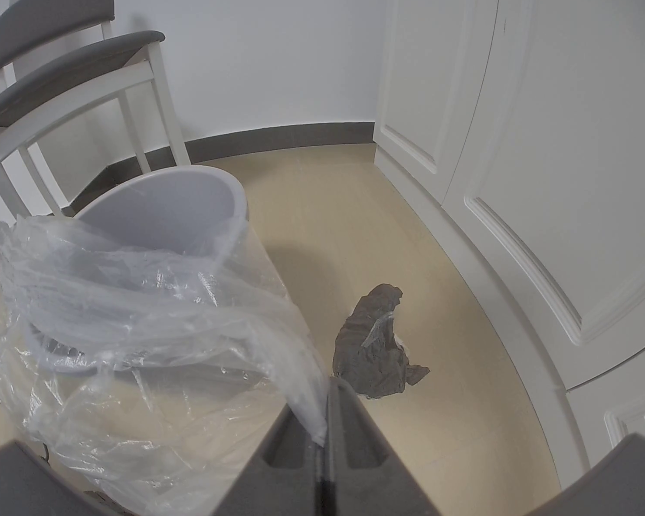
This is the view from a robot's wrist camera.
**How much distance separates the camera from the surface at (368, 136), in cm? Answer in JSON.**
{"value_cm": 88.1}

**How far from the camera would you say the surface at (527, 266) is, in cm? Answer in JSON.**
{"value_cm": 25.5}

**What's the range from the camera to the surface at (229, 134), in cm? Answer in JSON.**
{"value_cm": 75.5}

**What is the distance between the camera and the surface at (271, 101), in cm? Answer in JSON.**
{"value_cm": 70.8}

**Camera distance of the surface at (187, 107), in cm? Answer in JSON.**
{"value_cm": 63.9}

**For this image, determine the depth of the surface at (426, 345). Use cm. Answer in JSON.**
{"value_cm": 32.8}

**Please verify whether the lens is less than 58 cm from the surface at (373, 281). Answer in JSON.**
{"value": true}

